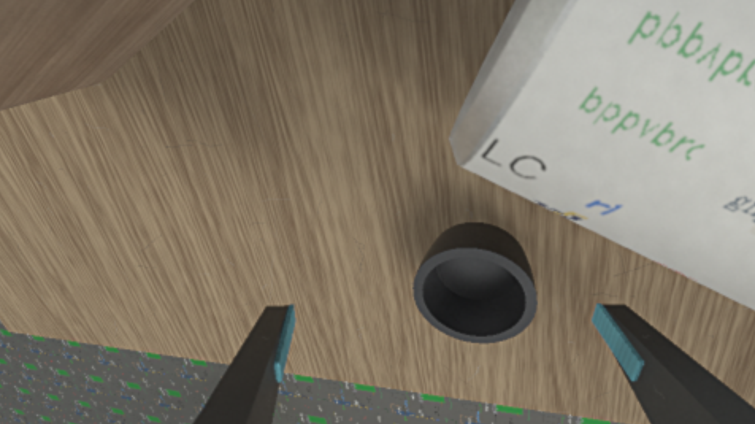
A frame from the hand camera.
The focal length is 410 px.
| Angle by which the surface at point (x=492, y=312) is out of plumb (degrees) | 8 degrees |
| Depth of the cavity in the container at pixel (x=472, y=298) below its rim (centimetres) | 1.8 cm |
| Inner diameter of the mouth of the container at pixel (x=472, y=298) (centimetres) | 3.6 cm |
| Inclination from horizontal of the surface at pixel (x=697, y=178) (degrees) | 15 degrees |
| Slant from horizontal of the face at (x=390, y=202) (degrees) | 0 degrees |
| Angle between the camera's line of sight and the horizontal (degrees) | 56 degrees |
